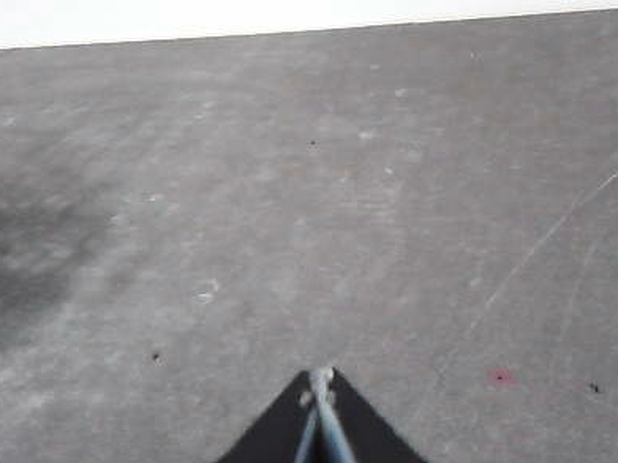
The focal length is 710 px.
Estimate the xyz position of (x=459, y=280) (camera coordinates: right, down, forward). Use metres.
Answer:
(0.076, 0.025, 0.358)

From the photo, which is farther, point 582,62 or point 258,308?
point 582,62

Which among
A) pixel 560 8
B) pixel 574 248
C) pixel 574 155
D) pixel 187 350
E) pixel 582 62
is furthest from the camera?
pixel 560 8

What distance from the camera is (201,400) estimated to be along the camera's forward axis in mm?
309

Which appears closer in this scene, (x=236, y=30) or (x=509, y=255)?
(x=509, y=255)

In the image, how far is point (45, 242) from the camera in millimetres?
446

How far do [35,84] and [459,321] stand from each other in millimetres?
551

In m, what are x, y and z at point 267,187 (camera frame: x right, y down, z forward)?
(-0.027, -0.029, 0.473)

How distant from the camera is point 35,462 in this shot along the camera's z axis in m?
0.291

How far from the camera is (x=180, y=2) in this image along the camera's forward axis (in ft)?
2.563

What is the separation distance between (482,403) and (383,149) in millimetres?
250

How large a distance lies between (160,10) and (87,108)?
0.198 m

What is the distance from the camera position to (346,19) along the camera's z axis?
75.5 cm

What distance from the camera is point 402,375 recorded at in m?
0.306

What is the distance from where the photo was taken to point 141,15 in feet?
2.621

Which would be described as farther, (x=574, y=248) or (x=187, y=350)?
(x=574, y=248)

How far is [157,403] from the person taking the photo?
0.311m

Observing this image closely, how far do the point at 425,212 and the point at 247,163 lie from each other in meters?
0.149

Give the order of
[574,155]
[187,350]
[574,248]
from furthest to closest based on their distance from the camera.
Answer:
1. [574,155]
2. [574,248]
3. [187,350]

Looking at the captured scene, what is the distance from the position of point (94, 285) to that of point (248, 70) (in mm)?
341

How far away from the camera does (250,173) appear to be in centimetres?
49.5

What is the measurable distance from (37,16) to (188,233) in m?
0.519

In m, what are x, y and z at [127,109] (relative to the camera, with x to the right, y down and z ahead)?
(-0.159, -0.107, 0.631)
